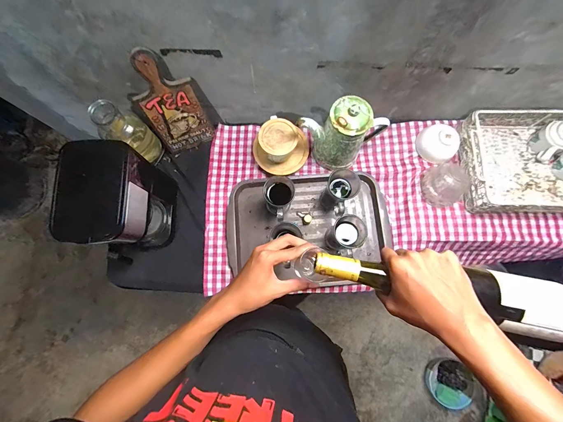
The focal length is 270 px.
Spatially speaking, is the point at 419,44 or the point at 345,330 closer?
the point at 419,44

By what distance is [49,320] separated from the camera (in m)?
1.36

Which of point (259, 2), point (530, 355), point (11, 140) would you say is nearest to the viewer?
point (259, 2)

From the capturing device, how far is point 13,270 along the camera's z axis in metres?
1.44

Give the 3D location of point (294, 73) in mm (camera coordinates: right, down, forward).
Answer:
(30, -321, 618)

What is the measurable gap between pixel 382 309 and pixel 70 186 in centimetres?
140.3

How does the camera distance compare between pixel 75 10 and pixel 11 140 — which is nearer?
pixel 75 10

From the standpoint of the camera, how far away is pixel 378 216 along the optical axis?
751 millimetres

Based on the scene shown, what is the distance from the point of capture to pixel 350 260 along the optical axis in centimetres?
35.1

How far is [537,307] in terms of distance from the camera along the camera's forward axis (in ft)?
1.06

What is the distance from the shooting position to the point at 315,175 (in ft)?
2.56

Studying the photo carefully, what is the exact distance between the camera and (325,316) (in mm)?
1390

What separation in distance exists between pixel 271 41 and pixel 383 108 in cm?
37.5

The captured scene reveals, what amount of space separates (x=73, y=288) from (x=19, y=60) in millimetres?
1175

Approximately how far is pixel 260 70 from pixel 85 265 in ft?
4.53

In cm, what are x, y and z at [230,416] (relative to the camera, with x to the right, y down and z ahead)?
(-4.9, 19.9, 25.7)

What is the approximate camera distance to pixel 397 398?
4.368ft

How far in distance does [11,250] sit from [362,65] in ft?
6.50

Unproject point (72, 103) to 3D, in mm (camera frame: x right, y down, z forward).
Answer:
(-595, -307, 755)

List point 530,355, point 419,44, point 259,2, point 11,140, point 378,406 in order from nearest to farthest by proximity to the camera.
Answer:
point 259,2
point 419,44
point 530,355
point 378,406
point 11,140

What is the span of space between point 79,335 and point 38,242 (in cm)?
57.9

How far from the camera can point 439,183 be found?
677mm

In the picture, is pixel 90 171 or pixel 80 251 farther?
pixel 80 251
